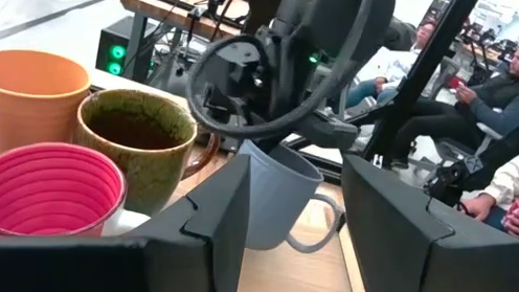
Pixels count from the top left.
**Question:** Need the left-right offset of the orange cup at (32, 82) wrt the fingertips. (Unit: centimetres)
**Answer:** Roughly 23.2cm to the left.

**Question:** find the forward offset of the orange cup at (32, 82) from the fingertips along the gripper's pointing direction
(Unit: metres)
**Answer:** 0.204m ahead.

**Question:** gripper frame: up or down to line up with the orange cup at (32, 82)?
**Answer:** Shift down.

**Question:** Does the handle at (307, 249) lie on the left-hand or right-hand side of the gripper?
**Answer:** I'd say right.

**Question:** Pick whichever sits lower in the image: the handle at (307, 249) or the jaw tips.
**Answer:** In the image, the handle at (307, 249) appears lower than the jaw tips.

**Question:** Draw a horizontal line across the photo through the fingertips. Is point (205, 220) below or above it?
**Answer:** In the photo, point (205, 220) is below the fingertips.

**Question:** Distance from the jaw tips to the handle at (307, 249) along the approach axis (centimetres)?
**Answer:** Approx. 20.5cm.

